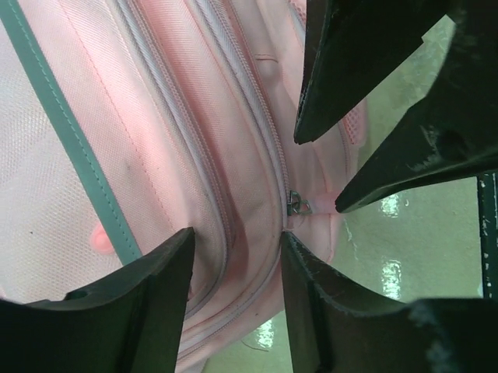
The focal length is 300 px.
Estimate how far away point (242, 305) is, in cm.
15.9
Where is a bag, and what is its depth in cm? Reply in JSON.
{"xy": [170, 97], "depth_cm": 12.8}
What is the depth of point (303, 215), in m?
0.163
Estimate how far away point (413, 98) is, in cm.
26.6
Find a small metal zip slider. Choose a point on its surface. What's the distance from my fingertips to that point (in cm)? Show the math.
Where the fingertips would meet: at (237, 239), depth ≈ 14.8 cm
Small metal zip slider: at (298, 206), depth ≈ 16.1 cm
Forward = object depth - fingertip depth = 16.1 - 14.8 = 1.3 cm
Right of the fingertips ≈ 3.2 cm
Down from the fingertips ≈ -1.5 cm
Distance = √(forward² + right² + down²) = √(1.3² + 3.2² + (-1.5)²) = 3.8 cm
